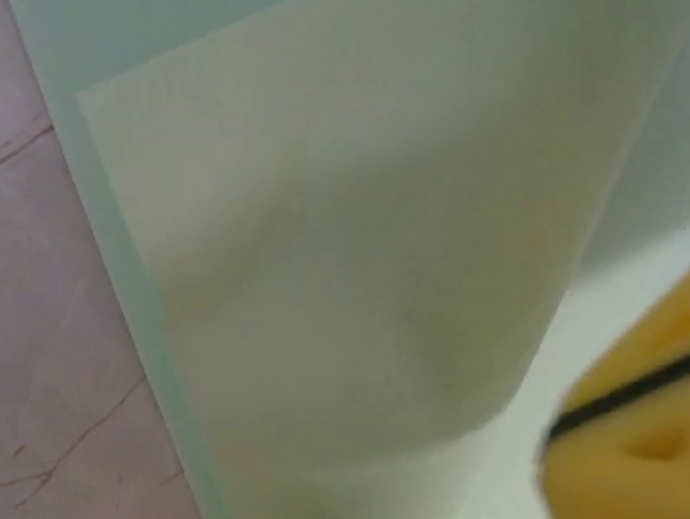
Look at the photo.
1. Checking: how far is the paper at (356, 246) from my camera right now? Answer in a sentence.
The paper at (356, 246) sits about 0.090 meters away.
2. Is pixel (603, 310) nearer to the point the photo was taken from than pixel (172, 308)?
no
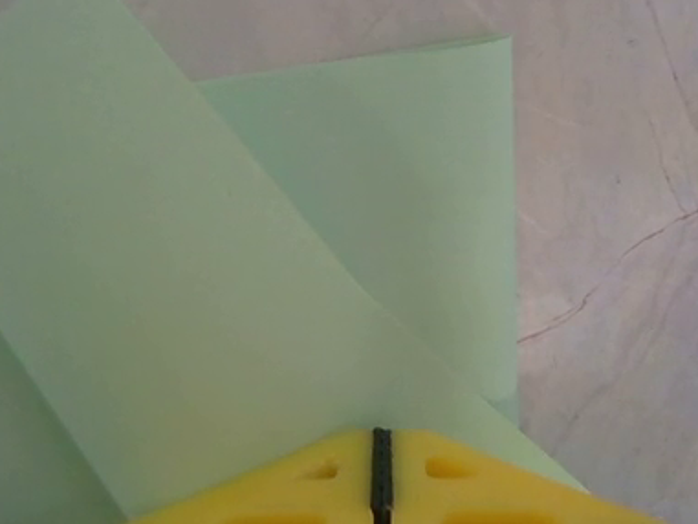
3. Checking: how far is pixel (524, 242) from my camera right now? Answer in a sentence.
Pixel (524, 242) sits about 0.102 meters away.
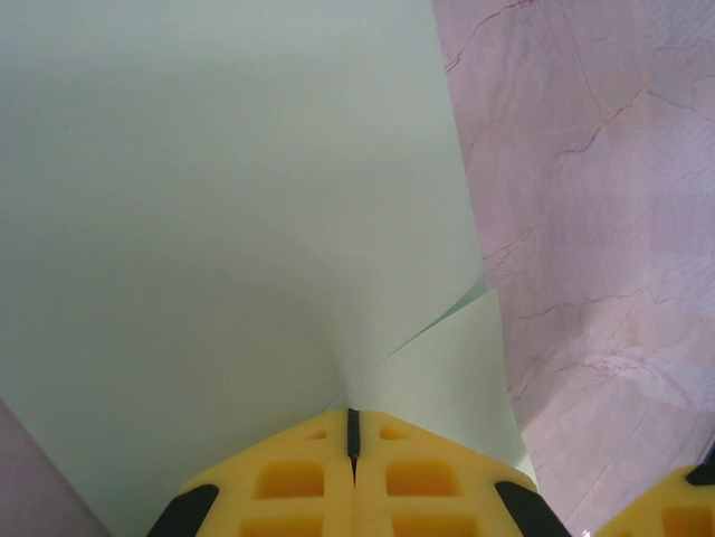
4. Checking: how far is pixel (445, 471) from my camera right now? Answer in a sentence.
Pixel (445, 471) sits about 0.069 meters away.
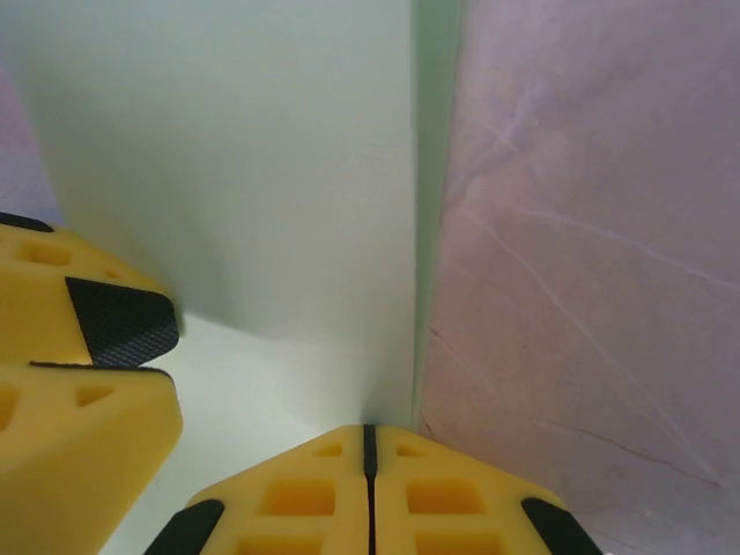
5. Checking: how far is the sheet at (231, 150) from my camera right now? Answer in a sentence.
The sheet at (231, 150) sits about 0.085 meters away.
